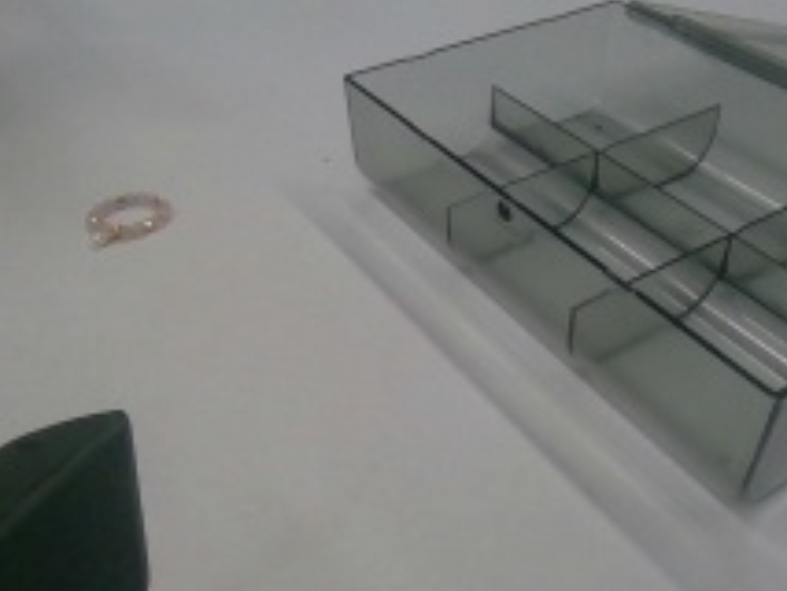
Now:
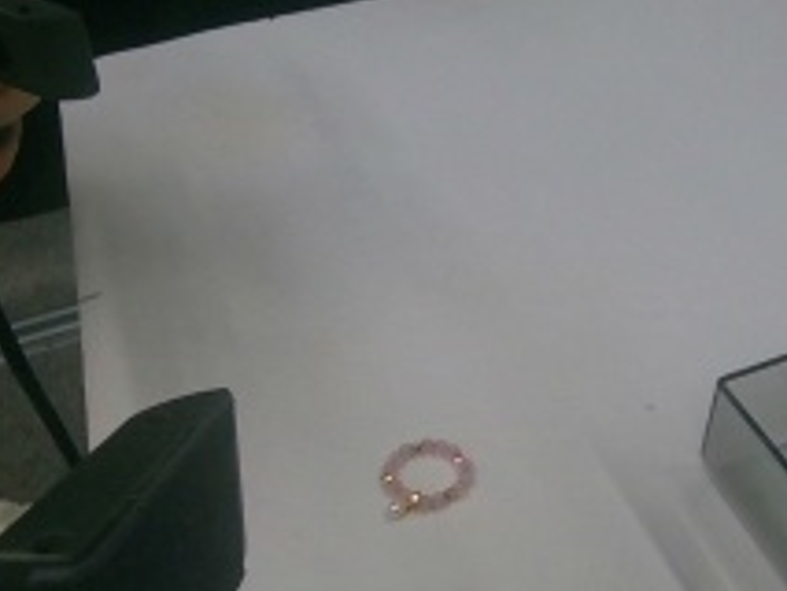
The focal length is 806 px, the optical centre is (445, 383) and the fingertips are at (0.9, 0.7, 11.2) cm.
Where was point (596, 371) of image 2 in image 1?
[282, 142]
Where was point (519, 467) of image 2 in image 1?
[211, 204]
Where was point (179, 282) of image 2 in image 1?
out of view
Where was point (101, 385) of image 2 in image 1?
out of view
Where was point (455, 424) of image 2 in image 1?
[155, 183]
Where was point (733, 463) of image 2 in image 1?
[395, 177]
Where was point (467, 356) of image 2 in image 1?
[168, 143]
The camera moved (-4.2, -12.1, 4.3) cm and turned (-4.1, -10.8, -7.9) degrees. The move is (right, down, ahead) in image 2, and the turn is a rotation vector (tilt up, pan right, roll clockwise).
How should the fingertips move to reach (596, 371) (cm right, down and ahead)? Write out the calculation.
Match in image 1: (282, 142)
Lens distortion: small
Without the rotation = (282, 142) rotated by (4.1, 10.8, 7.9) degrees = (472, 72)
Disparity in y = 72 - 371 = -299 px
Pixels from centre = 72 - 383 = -311 px
Depth = (focal length * move down - pixels from centre * move ahead) / disparity = (806 * (-12.1) - (-311) * 4.3) / (-299) = (-9752.6 - (-1337.3)) / (-299) = -8415.3 / (-299) = 28.1 cm
Right of the camera = (x - centre x) * depth / focal length = (596 - 445) * 28.1 / 806 = 5.3 cm
Down from the camera = (y - centre y) * depth / focal length = (371 - 383) * 28.1 / 806 = -0.4 cm
From the fingertips = (right, down, depth) - fingertips = (5.3, -0.4, 28.1) - (0.9, 0.7, 11.2) = (4.4, -1.1, 16.9) cm
Would closing now pinch that exact spot? no
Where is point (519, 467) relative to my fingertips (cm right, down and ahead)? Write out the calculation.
Match in image 1: (211, 204)
Lens distortion: small
Without the rotation = (211, 204) rotated by (4.1, 10.8, 7.9) degrees = (396, 129)
Disparity in y = 129 - 467 = -338 px
Pixels from centre = 129 - 383 = -254 px
Depth = (focal length * move down - pixels from centre * move ahead) / disparity = (806 * (-12.1) - (-254) * 4.3) / (-338) = (-9752.6 - (-1092.2)) / (-338) = -8660.4 / (-338) = 25.6 cm
Right of the camera = (x - centre x) * depth / focal length = (519 - 445) * 25.6 / 806 = 2.4 cm
Down from the camera = (y - centre y) * depth / focal length = (467 - 383) * 25.6 / 806 = 2.7 cm
From the fingertips = (right, down, depth) - fingertips = (2.4, 2.7, 25.6) - (0.9, 0.7, 11.2) = (1.5, 2.0, 14.4) cm
Would closing now pinch that exact spot? no
